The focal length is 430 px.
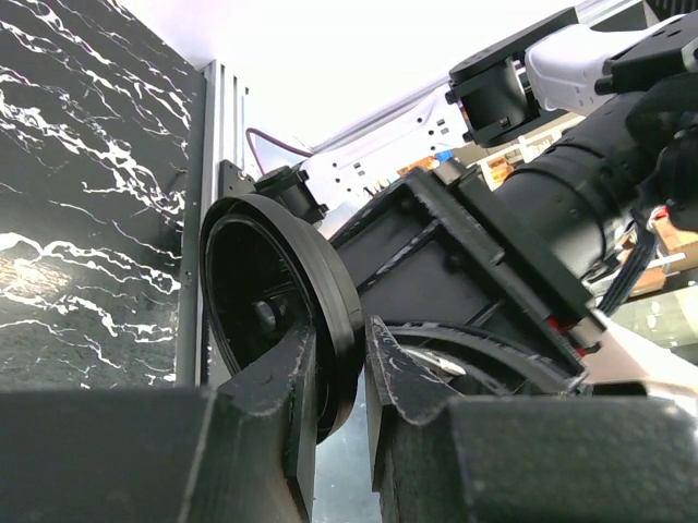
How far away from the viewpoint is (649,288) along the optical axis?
3340 millimetres

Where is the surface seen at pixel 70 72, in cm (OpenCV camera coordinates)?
(-30.5, -21.0, 45.7)

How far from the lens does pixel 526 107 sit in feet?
1.452

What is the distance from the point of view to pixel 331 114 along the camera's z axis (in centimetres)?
88.8

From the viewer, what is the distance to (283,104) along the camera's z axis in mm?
839

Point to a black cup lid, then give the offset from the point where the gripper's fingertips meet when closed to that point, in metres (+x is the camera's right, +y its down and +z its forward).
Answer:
(327, 271), offset (-0.005, -0.017, -0.026)

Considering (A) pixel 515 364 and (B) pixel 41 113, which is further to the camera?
(B) pixel 41 113

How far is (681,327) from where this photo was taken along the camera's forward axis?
3.257m

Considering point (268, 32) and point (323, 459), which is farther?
point (268, 32)

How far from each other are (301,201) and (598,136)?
377 millimetres

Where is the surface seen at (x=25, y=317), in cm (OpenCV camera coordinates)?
(-26.4, 4.2, 34.1)

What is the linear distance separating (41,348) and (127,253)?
0.426ft

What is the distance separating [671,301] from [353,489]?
369.7cm

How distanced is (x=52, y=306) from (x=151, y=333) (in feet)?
0.316

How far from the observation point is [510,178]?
0.202 metres

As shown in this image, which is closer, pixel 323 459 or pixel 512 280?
pixel 512 280

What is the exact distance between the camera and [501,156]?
363.6cm

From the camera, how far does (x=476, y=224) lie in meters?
0.169
